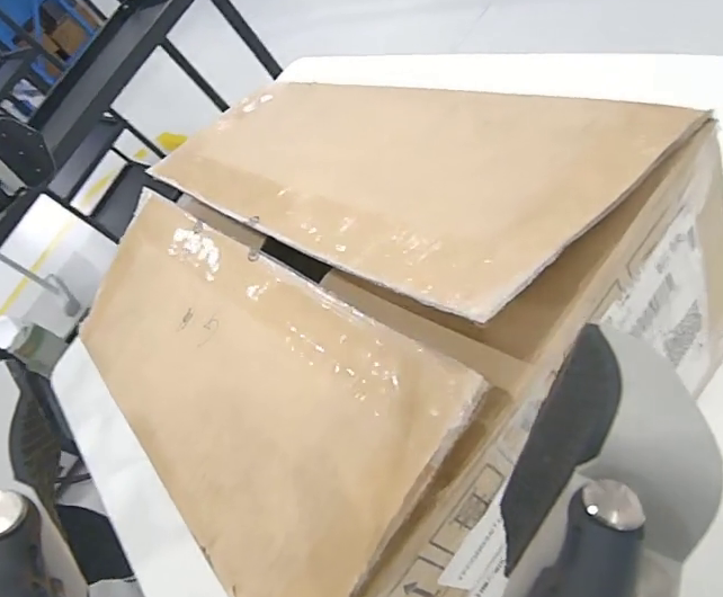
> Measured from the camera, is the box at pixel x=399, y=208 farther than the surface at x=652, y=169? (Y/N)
Y.
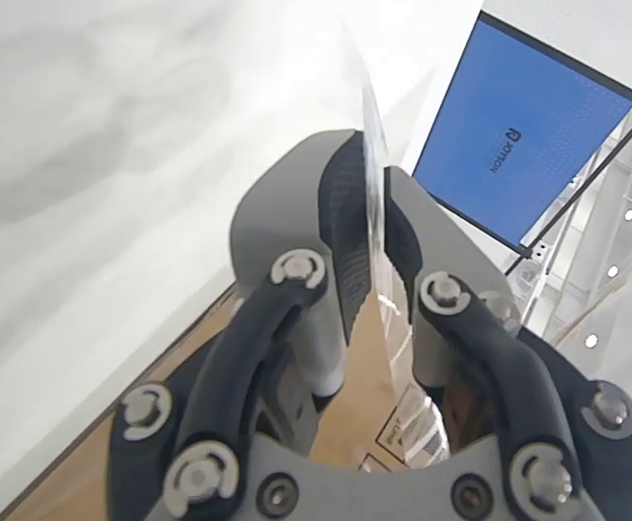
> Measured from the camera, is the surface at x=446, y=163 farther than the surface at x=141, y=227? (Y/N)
Y.
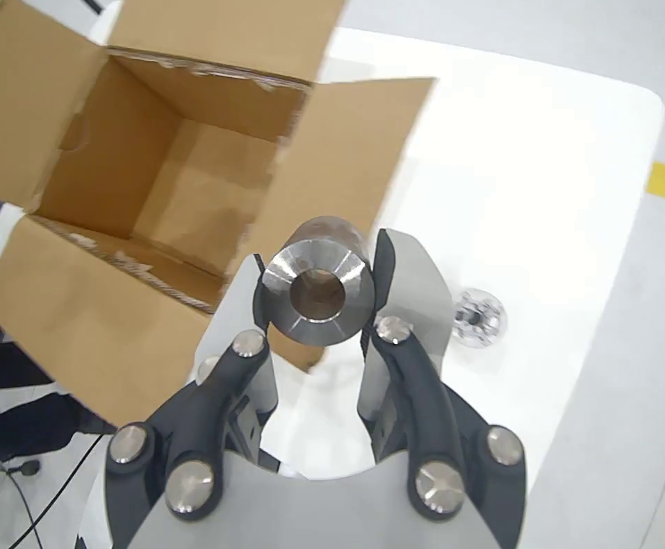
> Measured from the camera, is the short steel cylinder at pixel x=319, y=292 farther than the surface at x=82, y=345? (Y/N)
N.
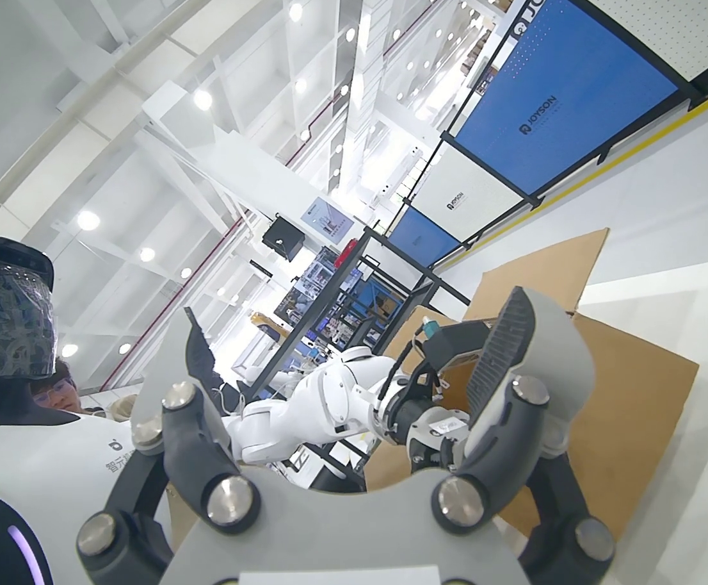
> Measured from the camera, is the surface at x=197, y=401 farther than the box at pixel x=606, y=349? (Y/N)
N.
